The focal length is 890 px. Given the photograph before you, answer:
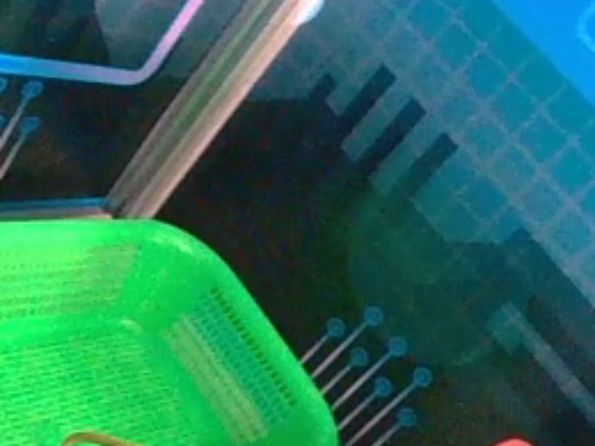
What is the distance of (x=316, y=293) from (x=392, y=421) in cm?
14.3

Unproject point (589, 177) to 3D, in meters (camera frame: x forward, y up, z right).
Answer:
(0.711, 0.037, 0.237)

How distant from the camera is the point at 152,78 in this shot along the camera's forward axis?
2.790ft

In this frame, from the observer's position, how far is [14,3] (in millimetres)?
677

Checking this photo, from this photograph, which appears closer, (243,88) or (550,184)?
(550,184)

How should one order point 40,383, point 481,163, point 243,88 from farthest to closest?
1. point 243,88
2. point 481,163
3. point 40,383

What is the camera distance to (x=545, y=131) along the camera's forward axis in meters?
0.729

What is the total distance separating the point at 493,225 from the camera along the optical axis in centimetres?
76.1

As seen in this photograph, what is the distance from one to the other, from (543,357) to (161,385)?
33.0 centimetres

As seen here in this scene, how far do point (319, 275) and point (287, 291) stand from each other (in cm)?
4.3

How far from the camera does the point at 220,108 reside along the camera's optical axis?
898 millimetres

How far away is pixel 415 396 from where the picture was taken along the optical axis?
2.667 feet

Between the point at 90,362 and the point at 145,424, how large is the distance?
0.226 feet

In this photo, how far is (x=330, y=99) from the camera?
843mm

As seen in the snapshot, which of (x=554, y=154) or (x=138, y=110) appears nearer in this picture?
(x=554, y=154)

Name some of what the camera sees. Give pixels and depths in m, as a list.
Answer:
- green basket (204, 332): 0.796 m

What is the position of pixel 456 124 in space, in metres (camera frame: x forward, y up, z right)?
(0.774, 0.085, 0.139)

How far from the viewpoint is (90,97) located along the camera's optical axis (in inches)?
32.18
